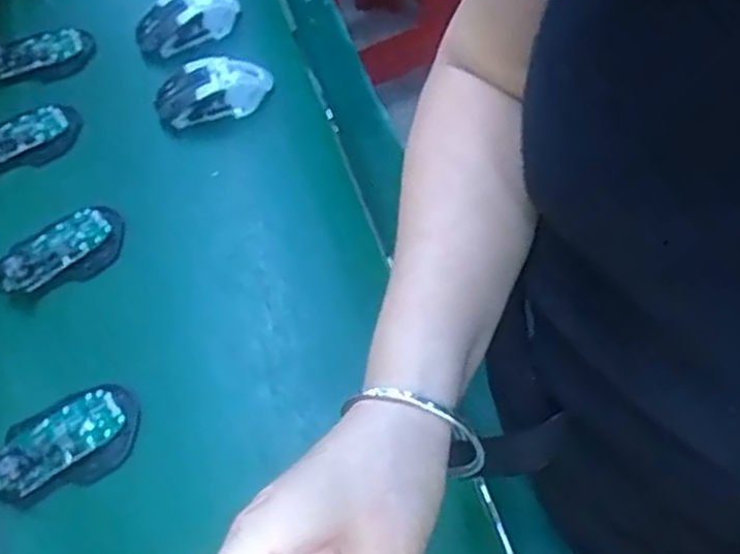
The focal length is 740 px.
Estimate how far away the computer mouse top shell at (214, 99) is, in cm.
73.7
